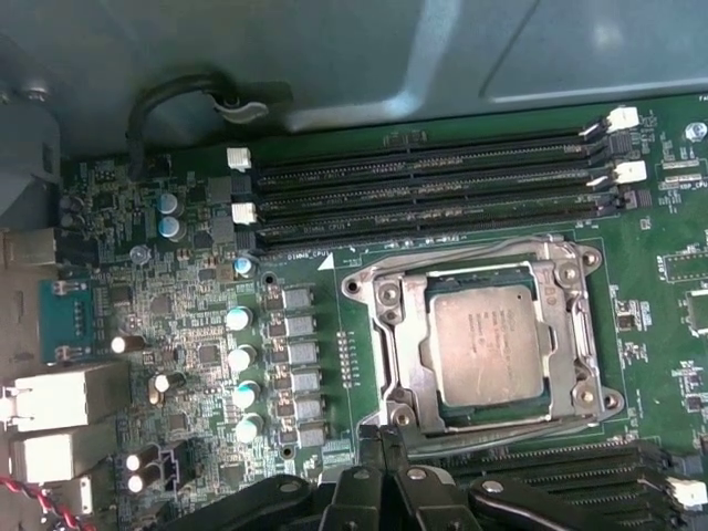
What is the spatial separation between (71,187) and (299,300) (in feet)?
0.339

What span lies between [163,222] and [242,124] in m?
0.048

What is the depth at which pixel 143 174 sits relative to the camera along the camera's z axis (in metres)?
0.159

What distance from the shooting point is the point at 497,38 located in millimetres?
127

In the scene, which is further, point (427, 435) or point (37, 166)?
point (427, 435)

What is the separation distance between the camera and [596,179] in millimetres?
168

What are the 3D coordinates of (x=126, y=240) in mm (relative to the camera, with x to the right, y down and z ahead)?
(-90, -12, 172)

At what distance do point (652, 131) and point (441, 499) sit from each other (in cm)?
16.9

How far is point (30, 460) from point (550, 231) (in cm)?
19.9

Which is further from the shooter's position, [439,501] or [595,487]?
[595,487]

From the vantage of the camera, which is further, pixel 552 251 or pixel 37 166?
pixel 552 251

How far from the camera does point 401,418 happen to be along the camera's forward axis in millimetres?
163

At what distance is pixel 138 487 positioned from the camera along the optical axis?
0.153 m

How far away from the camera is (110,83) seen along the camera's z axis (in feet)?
0.422

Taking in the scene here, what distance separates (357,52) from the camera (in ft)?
0.438

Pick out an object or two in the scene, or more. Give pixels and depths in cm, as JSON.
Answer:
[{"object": "cpu cover", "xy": [408, 346], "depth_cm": 16.3}]

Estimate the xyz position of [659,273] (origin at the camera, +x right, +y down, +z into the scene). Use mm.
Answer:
(122, 1, 172)

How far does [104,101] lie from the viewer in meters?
0.137
